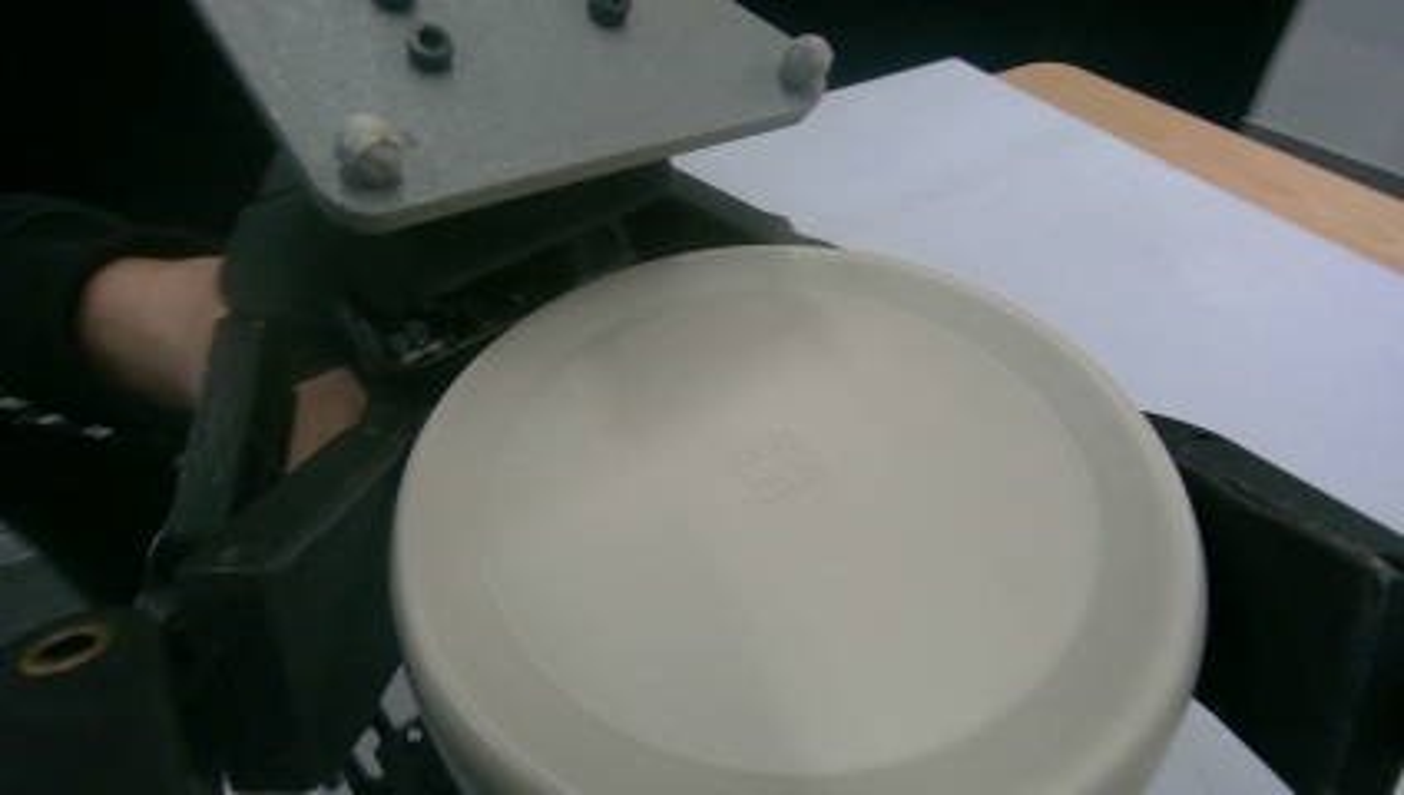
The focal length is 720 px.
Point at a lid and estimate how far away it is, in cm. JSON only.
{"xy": [796, 538], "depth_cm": 7.1}
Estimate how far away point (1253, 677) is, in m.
0.071
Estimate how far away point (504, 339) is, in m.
0.089
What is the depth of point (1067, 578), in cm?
6.7
